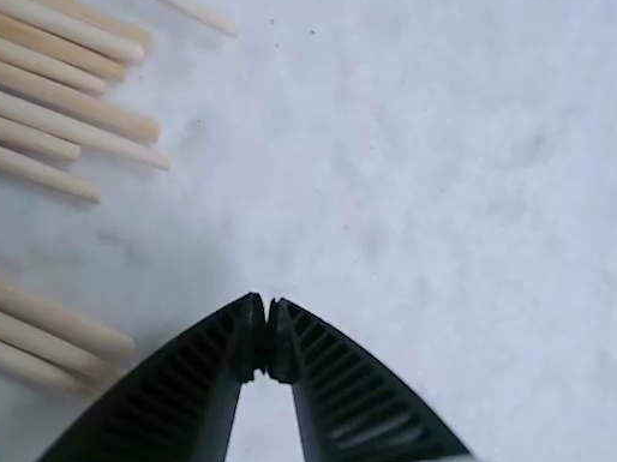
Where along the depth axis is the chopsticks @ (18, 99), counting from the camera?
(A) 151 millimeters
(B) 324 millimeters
A
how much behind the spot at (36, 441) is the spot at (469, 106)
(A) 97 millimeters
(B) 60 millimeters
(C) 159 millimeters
B
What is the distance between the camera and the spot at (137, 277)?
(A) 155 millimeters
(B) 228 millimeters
A
